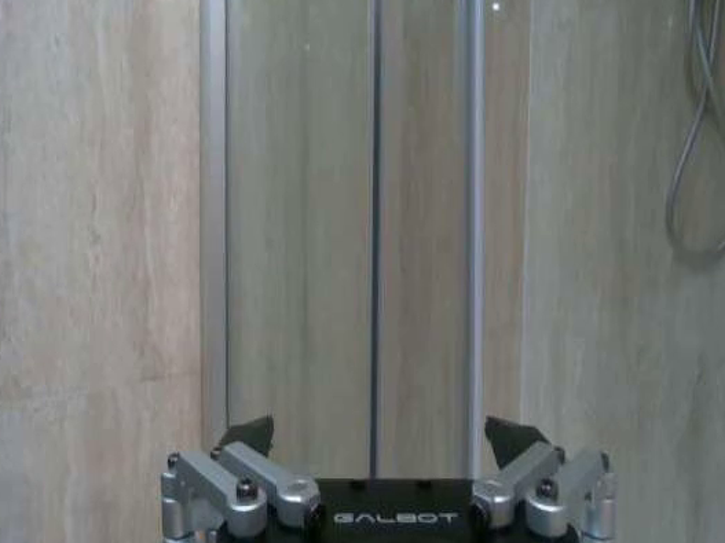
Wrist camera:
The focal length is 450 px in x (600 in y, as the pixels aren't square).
1. Depth to the spot at (13, 286), please. Reply in plain English.
Roughly 0.551 m from the viewpoint.
2. Depth to the spot at (552, 268), please. Reply in plain English.
Roughly 1.109 m from the viewpoint.
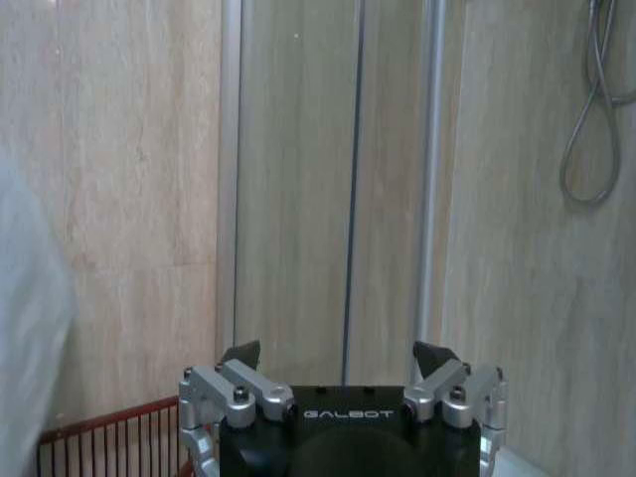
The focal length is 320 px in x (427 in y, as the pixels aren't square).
3. Depth to the spot at (181, 289), please. Reply in plain English.
Roughly 0.658 m from the viewpoint.
4. Depth to the spot at (120, 418), please. Reply in plain English.
Roughly 0.601 m from the viewpoint.
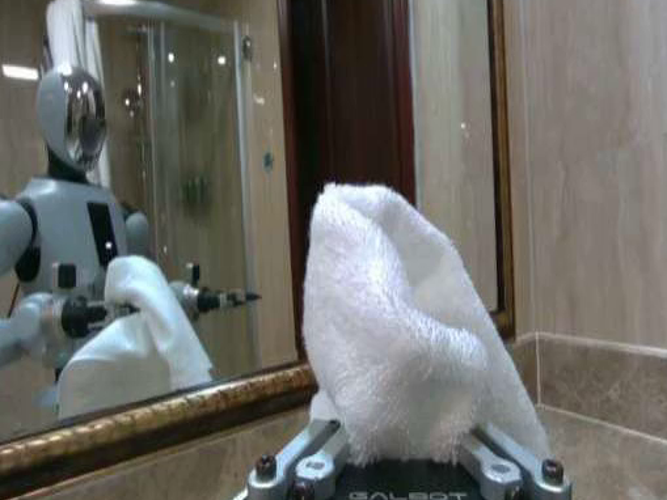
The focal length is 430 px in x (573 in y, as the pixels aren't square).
5. Depth to the spot at (270, 253), please. Reply in plain English.
Roughly 1.944 m from the viewpoint.
6. Depth to the spot at (114, 32), please. Reply in plain English.
Roughly 2.166 m from the viewpoint.
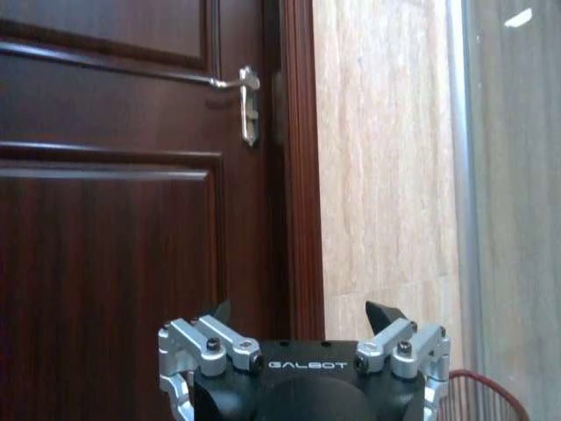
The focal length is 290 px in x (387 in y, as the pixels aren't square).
7. Depth to the spot at (247, 326), please. Reply in plain English.
Roughly 0.677 m from the viewpoint.
8. Depth to the spot at (199, 102), please. Reply in plain English.
Roughly 0.655 m from the viewpoint.
